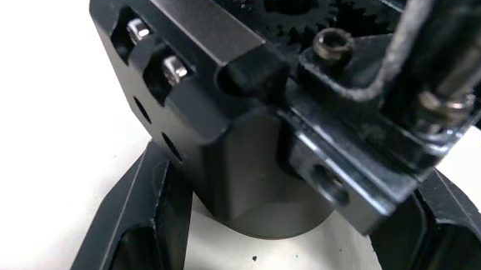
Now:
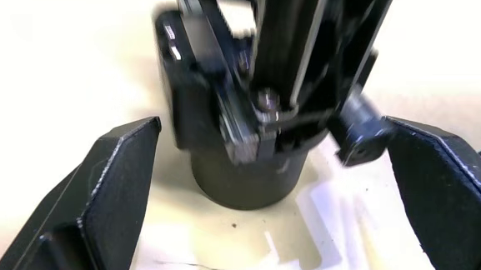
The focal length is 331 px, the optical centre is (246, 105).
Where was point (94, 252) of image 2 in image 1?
on the gripper
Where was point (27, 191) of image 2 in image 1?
[0, 190]
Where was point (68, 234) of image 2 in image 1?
on the gripper
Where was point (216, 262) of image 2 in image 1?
out of view
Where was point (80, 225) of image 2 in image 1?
on the gripper
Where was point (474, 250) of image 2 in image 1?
on the gripper
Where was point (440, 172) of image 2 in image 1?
on the gripper
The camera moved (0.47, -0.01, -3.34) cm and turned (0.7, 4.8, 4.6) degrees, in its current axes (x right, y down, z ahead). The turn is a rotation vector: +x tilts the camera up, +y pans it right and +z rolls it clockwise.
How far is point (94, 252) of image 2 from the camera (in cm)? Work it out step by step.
In image 1: it moves with the camera, so can't triangulate
Estimated depth ≈ 6.1 cm
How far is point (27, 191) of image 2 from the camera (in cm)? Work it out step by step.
In image 1: (0, 190)
Lens distortion: small
With the camera's turn undone = (0, 190) rotated by (-0.7, -4.8, -4.6) degrees = (-38, 222)
Disparity in x = -38 − 27 = -65 px
Pixels from centre = -38 − 246 = -284 px
Depth = (focal length × move right − pixels from centre × move ahead) ÷ disparity = (331 × 0.47 − (-284) × (-3.34)) ÷ (-65) = (155.57 − 948.56) ÷ (-65) = -792.99 ÷ (-65) = 12.2 cm
